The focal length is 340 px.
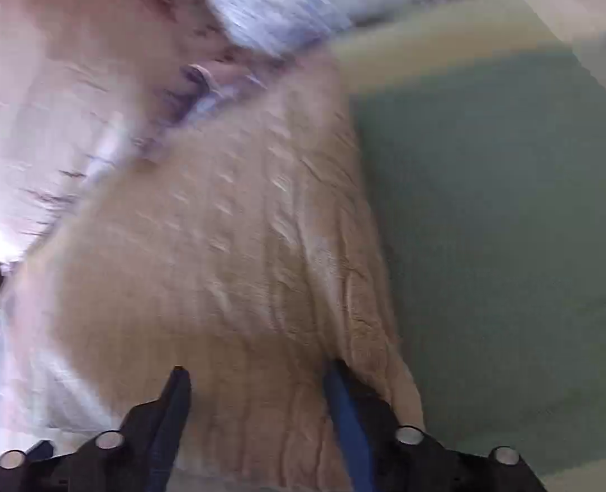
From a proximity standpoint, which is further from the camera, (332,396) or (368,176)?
(368,176)

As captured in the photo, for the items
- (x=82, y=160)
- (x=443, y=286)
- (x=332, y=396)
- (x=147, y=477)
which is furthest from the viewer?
(x=82, y=160)

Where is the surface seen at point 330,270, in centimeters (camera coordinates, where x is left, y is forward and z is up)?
(-1.1, 13.4, -0.9)

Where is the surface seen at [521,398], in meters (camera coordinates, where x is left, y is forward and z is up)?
(-0.092, 0.110, -0.057)

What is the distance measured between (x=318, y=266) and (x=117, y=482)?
10.5 cm

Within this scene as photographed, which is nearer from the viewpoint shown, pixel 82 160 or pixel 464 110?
pixel 464 110

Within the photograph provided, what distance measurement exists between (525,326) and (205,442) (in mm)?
143

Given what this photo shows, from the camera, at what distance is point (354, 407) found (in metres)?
0.087

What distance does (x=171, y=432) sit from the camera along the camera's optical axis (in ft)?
0.270

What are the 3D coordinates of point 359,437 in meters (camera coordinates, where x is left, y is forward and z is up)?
(-0.016, 0.078, -0.048)

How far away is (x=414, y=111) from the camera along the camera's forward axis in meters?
0.203

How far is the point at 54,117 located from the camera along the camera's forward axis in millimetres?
233

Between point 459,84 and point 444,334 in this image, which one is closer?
point 444,334

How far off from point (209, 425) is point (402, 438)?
0.271 feet

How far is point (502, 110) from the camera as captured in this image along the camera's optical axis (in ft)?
0.557

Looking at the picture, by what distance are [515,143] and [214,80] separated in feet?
0.727

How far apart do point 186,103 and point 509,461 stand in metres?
0.299

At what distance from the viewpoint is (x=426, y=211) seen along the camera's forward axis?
17.0 centimetres

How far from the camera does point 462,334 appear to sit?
0.444 ft

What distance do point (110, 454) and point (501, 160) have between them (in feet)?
0.670

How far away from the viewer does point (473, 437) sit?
0.370ft

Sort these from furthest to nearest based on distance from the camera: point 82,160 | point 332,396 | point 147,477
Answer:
point 82,160 → point 332,396 → point 147,477

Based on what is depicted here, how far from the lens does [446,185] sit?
17.0cm
